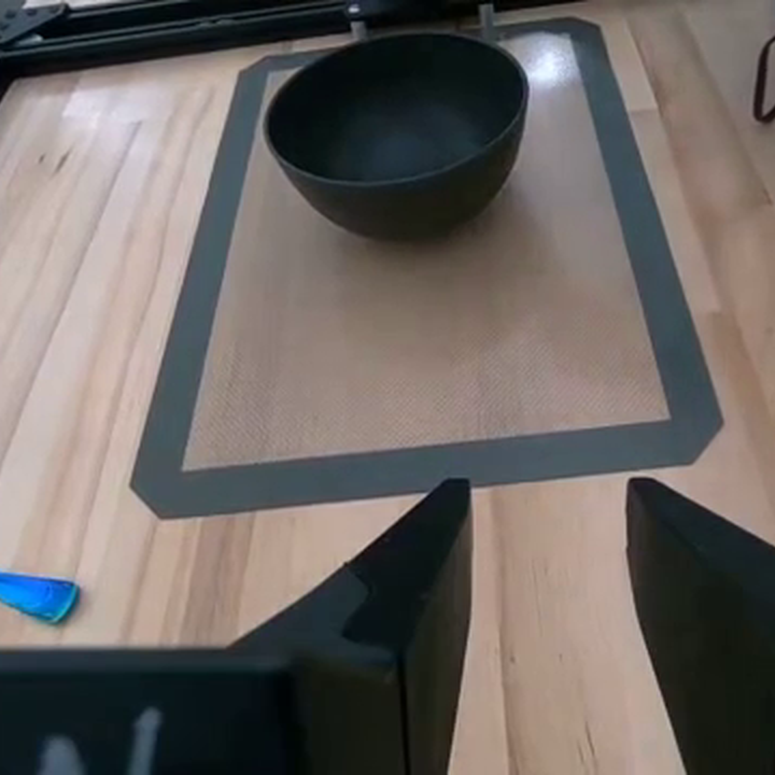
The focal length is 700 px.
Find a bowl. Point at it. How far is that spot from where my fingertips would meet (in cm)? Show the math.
Where the fingertips would meet: pixel (554, 516), depth ~ 11.0 cm
Bowl: pixel (399, 130), depth ~ 45.3 cm
Ahead = object depth - fingertip depth = 45.3 - 11.0 = 34.3 cm
Right of the fingertips ~ -6.9 cm
Down from the fingertips ~ -19.1 cm
Straight-line distance = sqrt(ahead**2 + right**2 + down**2) = sqrt(34.3**2 + (-6.9)**2 + (-19.1)**2) = 39.9 cm
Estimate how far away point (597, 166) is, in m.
0.458
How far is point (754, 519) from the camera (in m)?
0.307
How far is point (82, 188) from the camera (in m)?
0.498
